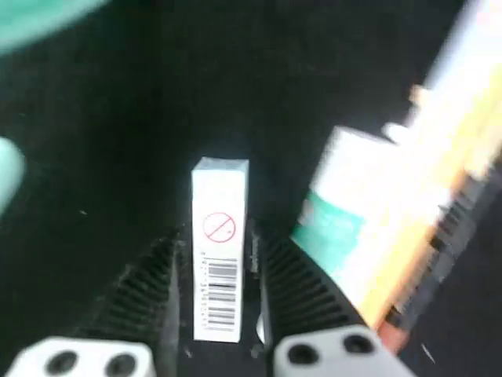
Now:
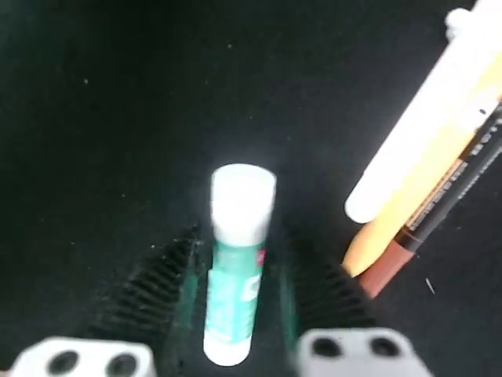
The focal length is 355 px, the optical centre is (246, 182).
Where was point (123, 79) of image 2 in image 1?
[116, 203]
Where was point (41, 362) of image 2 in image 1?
on the gripper
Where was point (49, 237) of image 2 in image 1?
hidden
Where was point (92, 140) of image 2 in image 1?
[93, 257]
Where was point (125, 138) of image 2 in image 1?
[122, 252]
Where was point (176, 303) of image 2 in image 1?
on the gripper
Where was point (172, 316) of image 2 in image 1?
on the gripper
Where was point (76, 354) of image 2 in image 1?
on the gripper
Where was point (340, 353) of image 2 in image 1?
on the gripper
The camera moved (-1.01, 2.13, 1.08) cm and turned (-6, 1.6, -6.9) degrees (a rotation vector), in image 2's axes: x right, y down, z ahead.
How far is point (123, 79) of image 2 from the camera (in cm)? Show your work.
Match in image 1: (116, 203)
Lens distortion: small
With the camera's turn undone = (116, 203) rotated by (6, -1.6, 6.9) degrees = (105, 149)
Shift in y = 149 − 79 = 70 px
Pixels from centre = 149 − 182 = -33 px
Depth = (focal length × move down − pixels from centre × move ahead) ÷ shift = (355 × 2.13 − (-33) × 1.08) ÷ 70 = (756.15 − (-35.64)) ÷ 70 = 791.79 ÷ 70 = 11.3 cm
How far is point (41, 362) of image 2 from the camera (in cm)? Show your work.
Match in image 1: it moves with the camera, so can't triangulate
Depth by eye ≈ 7.0 cm
